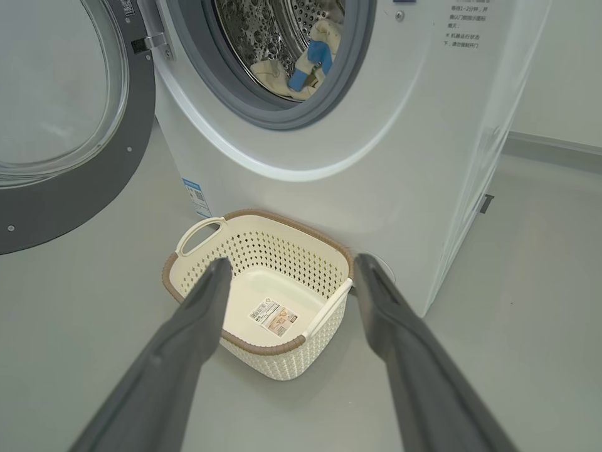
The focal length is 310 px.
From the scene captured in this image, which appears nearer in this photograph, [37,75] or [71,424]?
[37,75]

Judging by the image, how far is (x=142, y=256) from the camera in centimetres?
72.0

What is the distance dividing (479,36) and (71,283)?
834mm

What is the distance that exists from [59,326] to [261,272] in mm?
409

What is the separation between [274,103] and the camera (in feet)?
1.570

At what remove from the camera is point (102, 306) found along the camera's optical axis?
61.8 centimetres

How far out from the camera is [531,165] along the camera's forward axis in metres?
0.856

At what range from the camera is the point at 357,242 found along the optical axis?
1.578 ft

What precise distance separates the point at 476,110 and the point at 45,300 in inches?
32.96

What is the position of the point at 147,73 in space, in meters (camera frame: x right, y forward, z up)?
(-0.244, 0.481, 0.243)

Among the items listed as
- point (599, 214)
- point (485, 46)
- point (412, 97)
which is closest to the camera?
point (485, 46)

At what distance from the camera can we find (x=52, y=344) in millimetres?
557

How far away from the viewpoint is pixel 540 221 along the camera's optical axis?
688 mm

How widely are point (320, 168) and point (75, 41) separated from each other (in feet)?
1.219

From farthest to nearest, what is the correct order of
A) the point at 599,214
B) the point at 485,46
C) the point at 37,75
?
the point at 599,214, the point at 37,75, the point at 485,46

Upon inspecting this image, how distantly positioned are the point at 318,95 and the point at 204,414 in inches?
18.47

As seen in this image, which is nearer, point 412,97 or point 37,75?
point 412,97

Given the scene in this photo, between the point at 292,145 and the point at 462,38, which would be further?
the point at 292,145

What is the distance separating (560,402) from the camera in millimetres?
421

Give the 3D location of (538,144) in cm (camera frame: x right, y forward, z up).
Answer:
(63.5, 82.9, 21.7)

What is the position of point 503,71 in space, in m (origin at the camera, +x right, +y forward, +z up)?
(0.169, 0.258, 0.129)

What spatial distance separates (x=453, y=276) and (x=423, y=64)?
1.428 feet

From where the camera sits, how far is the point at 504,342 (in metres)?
0.492
